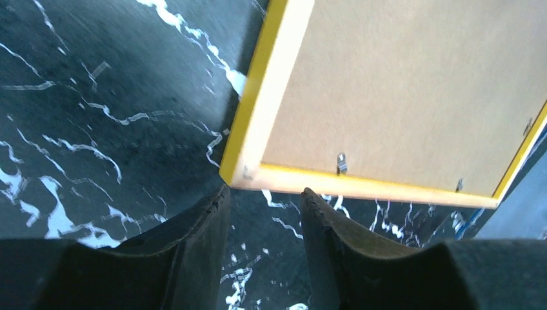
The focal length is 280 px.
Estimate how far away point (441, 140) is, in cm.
27.9
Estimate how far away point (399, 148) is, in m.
0.248
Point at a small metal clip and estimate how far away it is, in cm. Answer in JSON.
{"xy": [340, 159], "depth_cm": 21.6}
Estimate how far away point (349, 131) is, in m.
0.208
